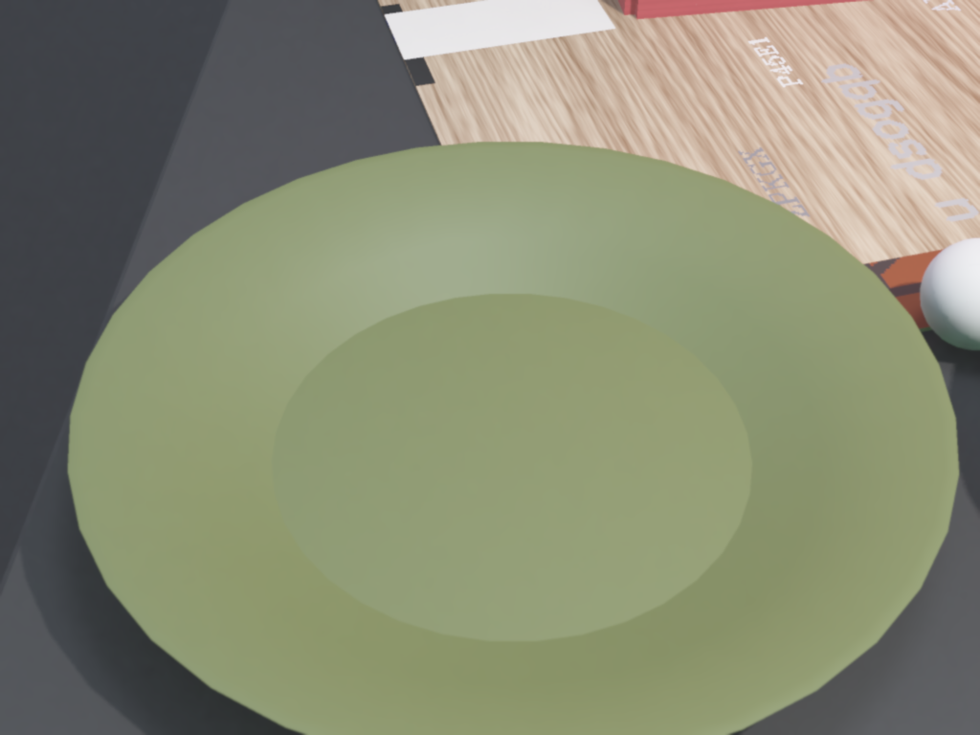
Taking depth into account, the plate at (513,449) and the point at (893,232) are 13 centimetres apart.
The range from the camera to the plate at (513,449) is 34 centimetres.
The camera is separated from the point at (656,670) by 29 centimetres.
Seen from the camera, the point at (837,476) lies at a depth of 32 centimetres.
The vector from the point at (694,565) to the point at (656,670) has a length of 3 centimetres.
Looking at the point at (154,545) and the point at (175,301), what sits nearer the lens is the point at (154,545).
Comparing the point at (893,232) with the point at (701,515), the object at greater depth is the point at (893,232).
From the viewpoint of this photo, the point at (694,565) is 31 centimetres away.
